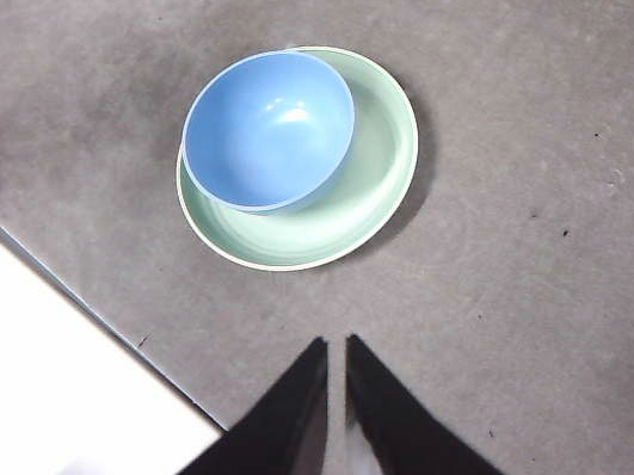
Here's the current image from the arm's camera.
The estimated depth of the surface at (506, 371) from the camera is 362 mm.
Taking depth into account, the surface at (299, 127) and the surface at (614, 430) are 318 mm apart.
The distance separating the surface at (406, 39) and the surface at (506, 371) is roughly 293 mm.
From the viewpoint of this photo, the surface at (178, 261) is 455 mm away.
